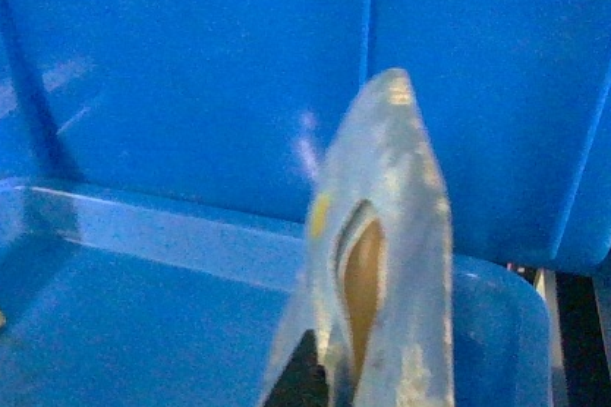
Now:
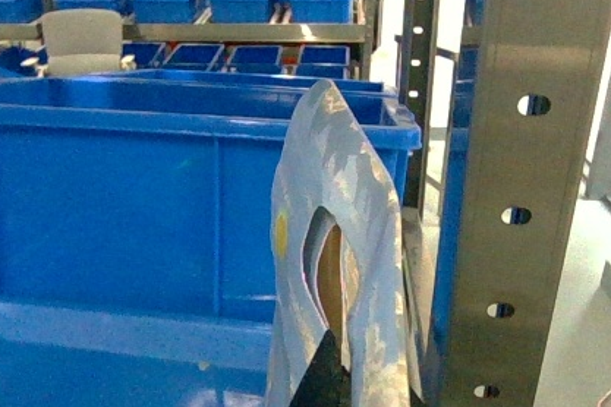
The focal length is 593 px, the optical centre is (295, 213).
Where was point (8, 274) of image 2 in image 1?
[56, 149]
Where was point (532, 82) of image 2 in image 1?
out of view
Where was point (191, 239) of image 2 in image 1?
[317, 104]
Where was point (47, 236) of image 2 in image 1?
[100, 96]
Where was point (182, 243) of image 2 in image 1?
[302, 111]
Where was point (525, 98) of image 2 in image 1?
out of view
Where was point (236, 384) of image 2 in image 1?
hidden
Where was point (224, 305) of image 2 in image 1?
hidden
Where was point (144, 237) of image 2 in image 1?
[242, 100]
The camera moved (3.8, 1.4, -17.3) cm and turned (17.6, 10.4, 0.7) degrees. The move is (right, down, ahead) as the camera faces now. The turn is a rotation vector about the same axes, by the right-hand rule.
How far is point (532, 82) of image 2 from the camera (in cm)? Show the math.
Same point in image 1: out of view, so can't triangulate
Estimated depth ≈ 23.7 cm
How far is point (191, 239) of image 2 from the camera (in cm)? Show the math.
Same point in image 1: (317, 104)
Lens distortion: small
Corrected for the turn = (317, 104) rotated by (-17.6, -10.4, -0.7) degrees = (208, 288)
Parallax in y = 288 - 239 = 49 px
Pixels from centre = 288 - 213 = 75 px
Depth = (focal length × move down - pixels from centre × move ahead) / parallax = (593 × 1.4 - 75 × (-17.3)) / 49 = (830.2 - (-1297.5)) / 49 = 2127.7 / 49 = 43.4 cm
